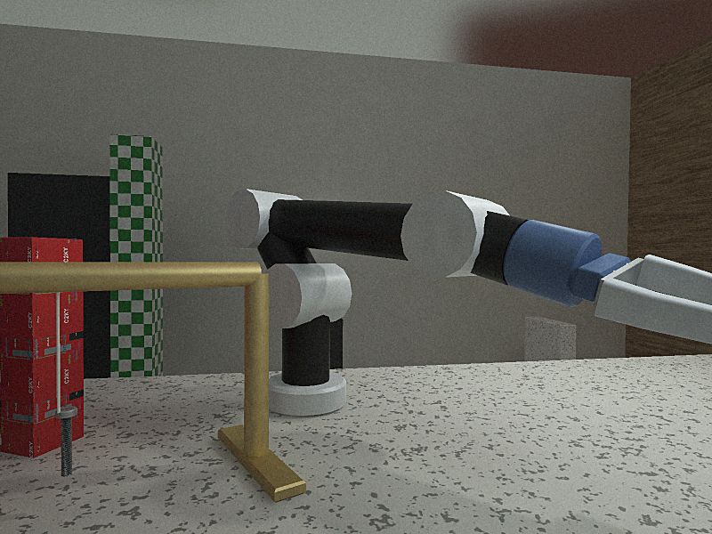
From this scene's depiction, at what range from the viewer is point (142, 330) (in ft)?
6.92

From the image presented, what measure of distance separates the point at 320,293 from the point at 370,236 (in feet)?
0.39

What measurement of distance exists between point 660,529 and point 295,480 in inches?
11.57

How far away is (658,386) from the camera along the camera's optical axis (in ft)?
2.41

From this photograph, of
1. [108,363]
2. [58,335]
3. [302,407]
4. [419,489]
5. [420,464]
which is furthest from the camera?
[108,363]

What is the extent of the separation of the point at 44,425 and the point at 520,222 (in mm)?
526

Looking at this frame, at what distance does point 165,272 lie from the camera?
389mm

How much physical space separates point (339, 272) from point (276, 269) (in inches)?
3.59

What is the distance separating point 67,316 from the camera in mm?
491

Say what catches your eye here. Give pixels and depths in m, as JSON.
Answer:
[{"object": "bolt", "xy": [66, 438], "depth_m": 0.362}]

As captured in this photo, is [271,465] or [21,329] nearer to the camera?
[271,465]

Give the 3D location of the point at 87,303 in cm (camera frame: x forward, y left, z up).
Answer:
(232.7, 139.8, -19.2)

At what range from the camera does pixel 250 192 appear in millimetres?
637

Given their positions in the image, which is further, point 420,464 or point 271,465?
point 420,464

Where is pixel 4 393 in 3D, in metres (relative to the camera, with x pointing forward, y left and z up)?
(0.469, 0.369, -0.133)

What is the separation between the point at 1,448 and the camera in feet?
1.55

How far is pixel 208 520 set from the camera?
0.35 metres

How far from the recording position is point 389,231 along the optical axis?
0.50m
